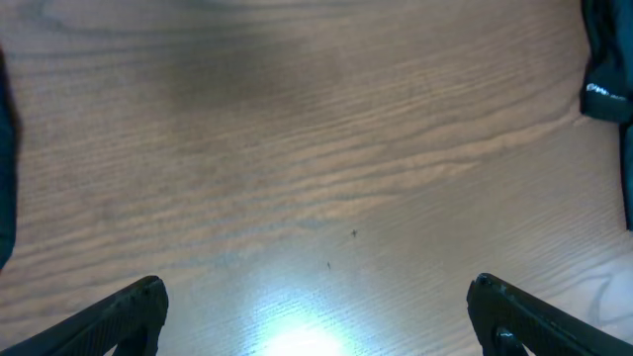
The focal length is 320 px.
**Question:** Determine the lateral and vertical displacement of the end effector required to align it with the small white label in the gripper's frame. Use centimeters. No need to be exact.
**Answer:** right: 32cm, up: 0cm

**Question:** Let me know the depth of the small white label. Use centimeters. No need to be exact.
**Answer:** roughly 37cm

